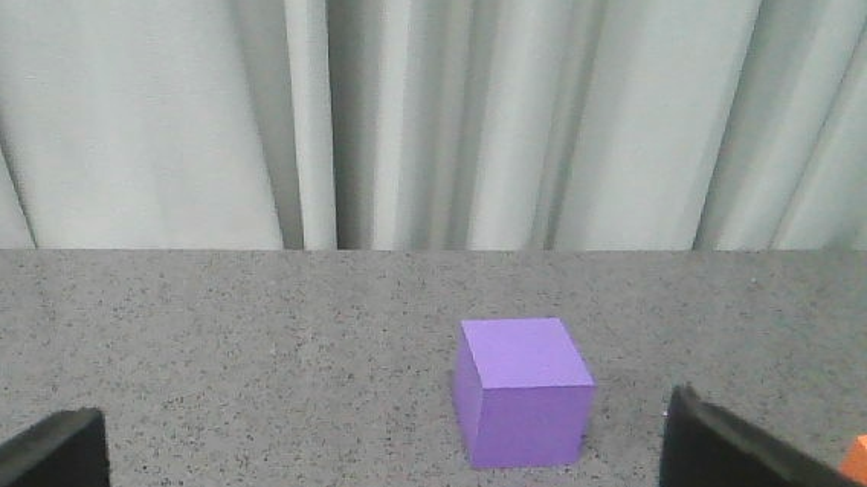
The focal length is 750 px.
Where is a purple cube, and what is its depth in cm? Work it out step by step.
Location: (522, 382)
Opposite edges: (522, 320), (526, 465)
Apparent size = √((526 − 522)² + (465 − 320)²) = 145 px
Real size ≈ 8.2 cm
Distance from the camera = focal length × real size ÷ apparent size = 750 × 8.2 ÷ 145 = 42.4 cm
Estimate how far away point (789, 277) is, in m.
0.613
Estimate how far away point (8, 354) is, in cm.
49.2
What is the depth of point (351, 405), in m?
0.464
